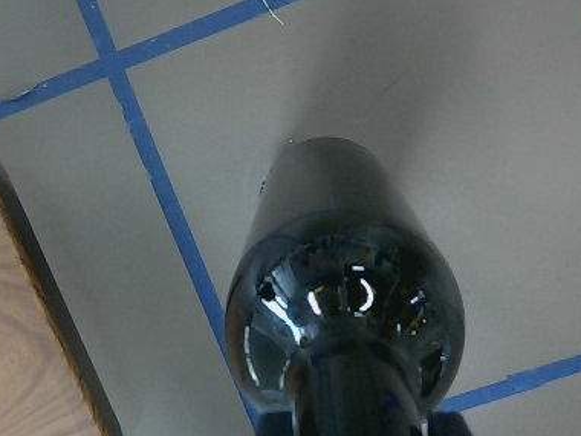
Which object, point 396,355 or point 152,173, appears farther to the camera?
point 152,173

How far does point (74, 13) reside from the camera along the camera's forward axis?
0.363 meters

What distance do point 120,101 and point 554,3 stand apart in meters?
0.226

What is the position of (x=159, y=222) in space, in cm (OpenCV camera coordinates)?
(-7.0, 0.2, 38.4)

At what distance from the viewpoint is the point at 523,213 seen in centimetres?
36.6

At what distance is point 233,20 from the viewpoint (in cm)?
35.7

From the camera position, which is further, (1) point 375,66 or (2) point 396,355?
(1) point 375,66

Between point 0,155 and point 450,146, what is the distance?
0.238 metres

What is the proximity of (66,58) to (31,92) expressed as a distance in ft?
0.087

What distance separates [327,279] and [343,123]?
0.182 meters

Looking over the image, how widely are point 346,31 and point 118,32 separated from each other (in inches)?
4.61

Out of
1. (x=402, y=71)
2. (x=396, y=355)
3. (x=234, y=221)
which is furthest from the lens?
(x=234, y=221)

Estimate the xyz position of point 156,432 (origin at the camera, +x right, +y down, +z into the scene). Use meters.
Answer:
(-0.076, 0.122, 0.411)

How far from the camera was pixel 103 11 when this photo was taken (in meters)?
0.361

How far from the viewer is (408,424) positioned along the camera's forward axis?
151mm

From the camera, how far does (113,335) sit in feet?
1.313

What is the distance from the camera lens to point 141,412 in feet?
1.342

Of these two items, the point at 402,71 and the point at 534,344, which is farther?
the point at 534,344

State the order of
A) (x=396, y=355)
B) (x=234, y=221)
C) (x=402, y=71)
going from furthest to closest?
(x=234, y=221) > (x=402, y=71) > (x=396, y=355)

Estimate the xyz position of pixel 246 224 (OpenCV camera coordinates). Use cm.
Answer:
(-2.3, 0.3, 38.0)

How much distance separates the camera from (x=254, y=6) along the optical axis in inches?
13.95

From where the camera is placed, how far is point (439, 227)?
37.2 centimetres

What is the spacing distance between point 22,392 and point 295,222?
0.266 m
